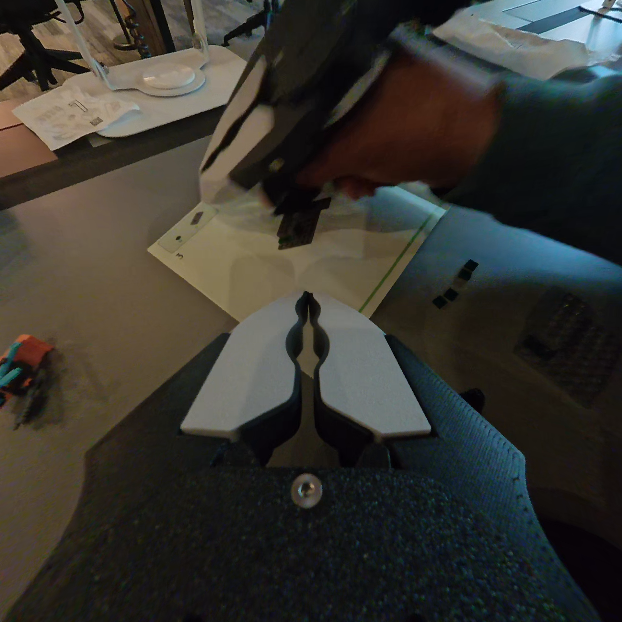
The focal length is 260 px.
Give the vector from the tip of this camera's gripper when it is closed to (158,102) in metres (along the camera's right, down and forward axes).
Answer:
(-0.181, -0.241, 0.168)

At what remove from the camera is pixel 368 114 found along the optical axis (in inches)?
5.32

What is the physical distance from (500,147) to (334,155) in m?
0.086

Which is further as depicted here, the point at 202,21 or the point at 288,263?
the point at 202,21

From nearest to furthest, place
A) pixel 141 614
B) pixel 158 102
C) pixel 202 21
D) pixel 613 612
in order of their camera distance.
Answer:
pixel 141 614
pixel 613 612
pixel 158 102
pixel 202 21

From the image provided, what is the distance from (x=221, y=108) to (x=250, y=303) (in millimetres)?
281

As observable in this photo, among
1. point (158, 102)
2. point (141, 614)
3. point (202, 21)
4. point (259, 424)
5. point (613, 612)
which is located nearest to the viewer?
point (141, 614)

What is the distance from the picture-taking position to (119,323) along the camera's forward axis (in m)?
0.183

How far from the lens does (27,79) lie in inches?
66.80

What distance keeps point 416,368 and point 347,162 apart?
12.3 centimetres

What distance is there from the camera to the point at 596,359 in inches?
7.09

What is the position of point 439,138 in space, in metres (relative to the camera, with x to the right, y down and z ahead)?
(0.068, -0.091, 0.138)

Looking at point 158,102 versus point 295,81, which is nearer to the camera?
point 295,81

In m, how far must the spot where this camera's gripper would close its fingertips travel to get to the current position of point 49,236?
0.233

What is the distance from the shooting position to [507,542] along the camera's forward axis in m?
0.043

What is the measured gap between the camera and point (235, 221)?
0.220 m

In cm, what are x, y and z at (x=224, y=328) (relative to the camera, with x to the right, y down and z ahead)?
(-6.1, 1.3, 18.3)

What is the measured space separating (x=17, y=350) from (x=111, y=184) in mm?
173

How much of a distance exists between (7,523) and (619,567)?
29.0 cm

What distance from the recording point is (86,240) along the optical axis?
21.6 centimetres

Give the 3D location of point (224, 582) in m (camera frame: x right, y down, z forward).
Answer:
(-0.013, 0.040, 0.039)

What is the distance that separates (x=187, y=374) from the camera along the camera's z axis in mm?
78

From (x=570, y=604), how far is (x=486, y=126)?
6.82 inches

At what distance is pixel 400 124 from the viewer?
13.6 centimetres

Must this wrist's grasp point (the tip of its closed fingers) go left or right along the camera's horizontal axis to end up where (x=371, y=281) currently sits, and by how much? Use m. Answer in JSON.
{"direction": "right", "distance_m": 0.047}

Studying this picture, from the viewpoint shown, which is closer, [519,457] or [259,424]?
[259,424]

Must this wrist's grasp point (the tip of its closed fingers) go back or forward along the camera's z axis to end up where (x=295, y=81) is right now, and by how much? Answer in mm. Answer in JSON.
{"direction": "back", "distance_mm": 27}
